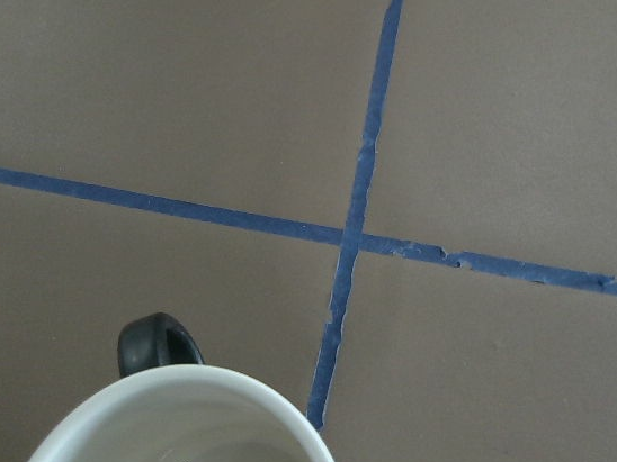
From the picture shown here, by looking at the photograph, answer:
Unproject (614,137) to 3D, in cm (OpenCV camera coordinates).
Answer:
(17.1, -5.2, 29.4)

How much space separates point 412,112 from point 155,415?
0.22 m

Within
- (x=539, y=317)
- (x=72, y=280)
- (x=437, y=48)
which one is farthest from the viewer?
(x=437, y=48)

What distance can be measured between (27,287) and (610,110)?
34.3 cm

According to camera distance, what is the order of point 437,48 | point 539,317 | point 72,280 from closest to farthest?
point 539,317
point 72,280
point 437,48

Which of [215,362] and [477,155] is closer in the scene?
[215,362]

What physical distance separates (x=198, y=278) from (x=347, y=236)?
0.08 m

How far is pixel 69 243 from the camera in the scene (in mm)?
296

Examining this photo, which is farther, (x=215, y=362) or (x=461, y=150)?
(x=461, y=150)

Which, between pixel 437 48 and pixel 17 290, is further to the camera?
pixel 437 48

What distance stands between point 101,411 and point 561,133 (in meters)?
0.27

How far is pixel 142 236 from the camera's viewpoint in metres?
0.29

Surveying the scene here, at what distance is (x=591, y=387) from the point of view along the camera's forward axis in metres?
0.25

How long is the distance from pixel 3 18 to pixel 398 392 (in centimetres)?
35.6

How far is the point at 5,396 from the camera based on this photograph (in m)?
0.27

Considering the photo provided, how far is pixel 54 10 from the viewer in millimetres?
356

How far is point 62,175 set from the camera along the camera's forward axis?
1.021ft

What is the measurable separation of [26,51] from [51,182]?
10.4 cm

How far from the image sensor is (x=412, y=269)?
0.907 ft

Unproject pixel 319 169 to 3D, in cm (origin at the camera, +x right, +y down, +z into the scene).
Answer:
(0.6, -3.6, 30.0)

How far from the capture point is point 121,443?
0.16m

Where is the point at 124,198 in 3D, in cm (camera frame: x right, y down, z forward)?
(-10.7, -1.9, 30.3)

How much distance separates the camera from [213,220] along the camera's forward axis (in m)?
0.29
